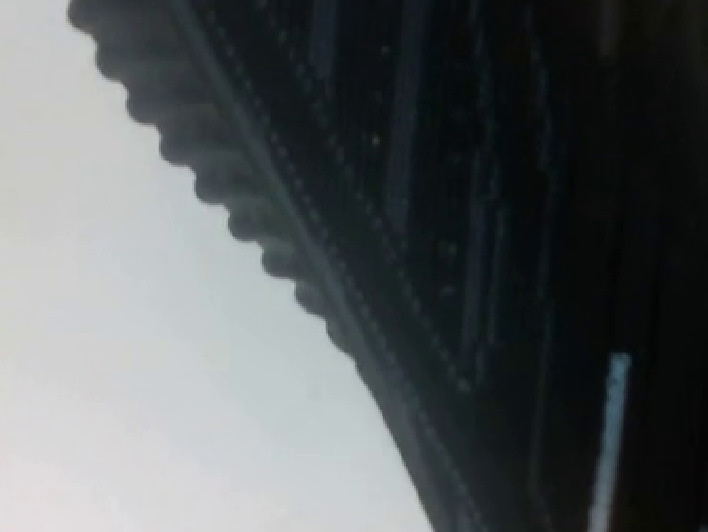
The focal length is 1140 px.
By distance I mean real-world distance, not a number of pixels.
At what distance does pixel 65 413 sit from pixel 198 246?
2.50 inches

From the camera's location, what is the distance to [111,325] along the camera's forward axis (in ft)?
1.13

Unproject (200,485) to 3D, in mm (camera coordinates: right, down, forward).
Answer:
(-46, 65, 338)

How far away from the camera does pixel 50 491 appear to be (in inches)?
13.32

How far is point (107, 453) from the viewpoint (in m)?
0.34

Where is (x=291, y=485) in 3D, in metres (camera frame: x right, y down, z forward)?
(-0.019, 0.065, 0.338)

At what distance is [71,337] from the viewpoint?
0.35 m

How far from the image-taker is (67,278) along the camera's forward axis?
34.9cm

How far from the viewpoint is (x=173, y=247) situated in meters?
0.35

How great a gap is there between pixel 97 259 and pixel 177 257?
2.3 cm

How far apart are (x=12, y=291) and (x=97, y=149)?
0.05 metres

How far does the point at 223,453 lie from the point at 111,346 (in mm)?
46

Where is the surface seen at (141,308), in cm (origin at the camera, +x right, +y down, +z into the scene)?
(-6.3, 1.3, 34.6)

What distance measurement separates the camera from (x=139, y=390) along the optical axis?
1.126 ft

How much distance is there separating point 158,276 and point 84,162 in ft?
0.14

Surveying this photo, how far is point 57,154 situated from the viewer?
1.175ft

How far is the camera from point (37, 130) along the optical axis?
36.1 cm

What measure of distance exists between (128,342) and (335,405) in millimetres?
64
